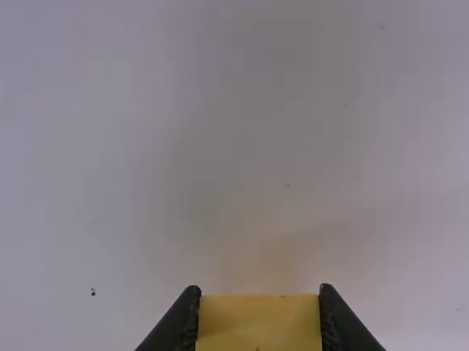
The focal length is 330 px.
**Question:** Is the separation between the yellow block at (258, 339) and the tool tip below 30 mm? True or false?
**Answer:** true

